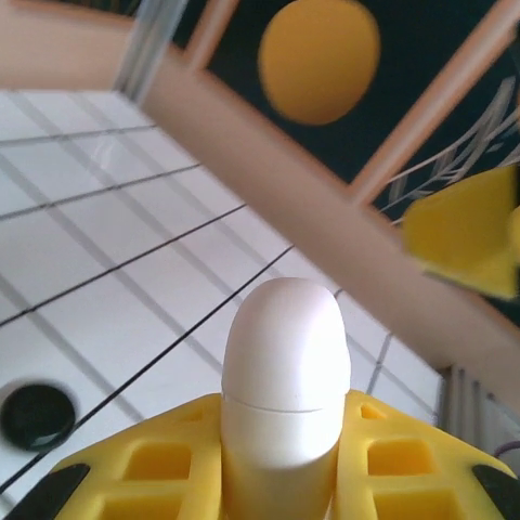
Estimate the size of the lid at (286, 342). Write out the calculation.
Real span ≈ 2.2 cm
Edge pixels: (286, 278), (286, 411)
Span in the image = 411 − 278 = 133 px
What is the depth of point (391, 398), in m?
0.539
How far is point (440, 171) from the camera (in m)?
0.613
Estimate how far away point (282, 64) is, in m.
0.652
